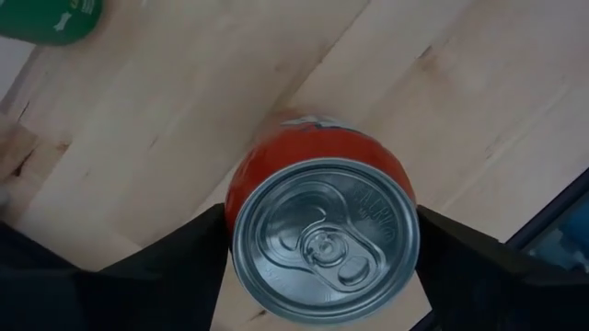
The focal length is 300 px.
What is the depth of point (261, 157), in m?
0.09
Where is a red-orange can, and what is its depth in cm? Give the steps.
Location: (322, 215)
Endpoints: (230, 229), (415, 210)
Span in pixels = sqrt((415 - 230)^2 + (229 - 210)^2) = 186 px
Actual span: about 5.4 cm
Depth = focal length * actual span / span in pixels = 300 * 5.4 / 186 = 8.7 cm
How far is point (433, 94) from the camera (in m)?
0.20
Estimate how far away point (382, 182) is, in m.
0.08
